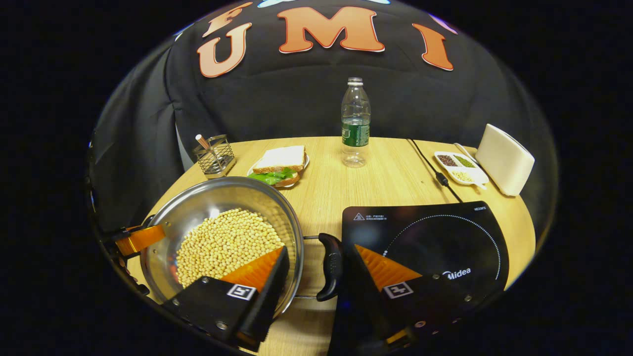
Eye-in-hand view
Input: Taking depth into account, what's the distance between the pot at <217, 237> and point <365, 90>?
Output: about 56.6 centimeters
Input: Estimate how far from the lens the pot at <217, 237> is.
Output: about 18.9 centimeters
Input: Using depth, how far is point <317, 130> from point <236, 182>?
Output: about 39.9 centimeters
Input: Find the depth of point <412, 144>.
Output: about 41.4 centimeters
